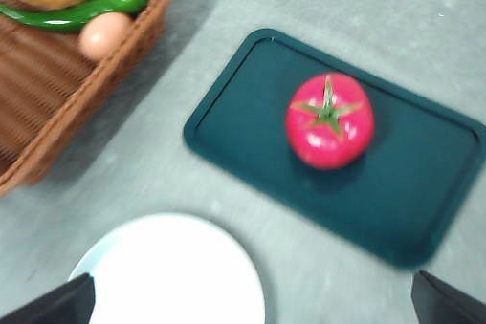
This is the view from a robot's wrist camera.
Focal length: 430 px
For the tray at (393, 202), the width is 16 cm.
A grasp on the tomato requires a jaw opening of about 8 cm.
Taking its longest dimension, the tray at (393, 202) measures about 26 cm.
